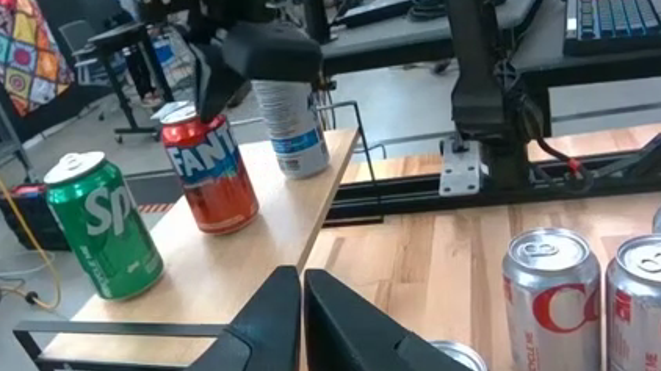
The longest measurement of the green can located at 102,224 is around 5 in.
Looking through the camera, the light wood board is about 18 in away.
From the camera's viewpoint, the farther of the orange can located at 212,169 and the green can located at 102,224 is the orange can.
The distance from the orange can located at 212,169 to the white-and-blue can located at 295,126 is 4 in.
